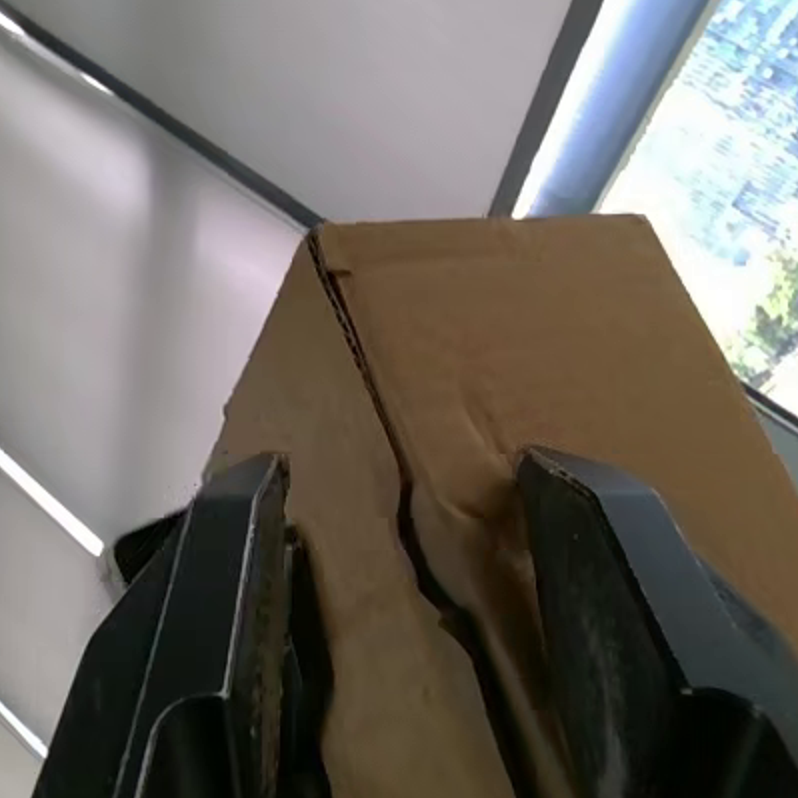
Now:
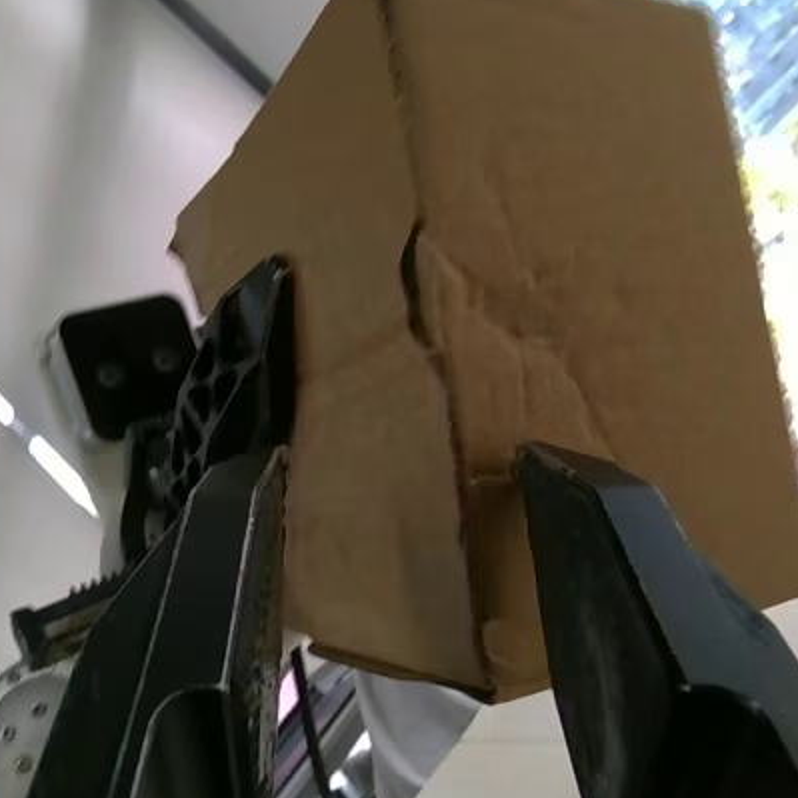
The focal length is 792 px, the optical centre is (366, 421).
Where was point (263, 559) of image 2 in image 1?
on the gripper
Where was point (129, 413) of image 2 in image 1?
hidden
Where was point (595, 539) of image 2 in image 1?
on the gripper
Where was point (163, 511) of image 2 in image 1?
hidden
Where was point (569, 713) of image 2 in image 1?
on the gripper
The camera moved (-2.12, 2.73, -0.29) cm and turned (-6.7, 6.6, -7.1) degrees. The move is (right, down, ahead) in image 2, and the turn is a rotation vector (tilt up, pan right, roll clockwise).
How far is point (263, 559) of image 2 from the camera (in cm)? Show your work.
Match in image 1: it moves with the camera, so can't triangulate
Depth: about 7.7 cm
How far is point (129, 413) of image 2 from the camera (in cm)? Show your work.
Match in image 1: hidden, so can't triangulate
Depth: about 22.7 cm
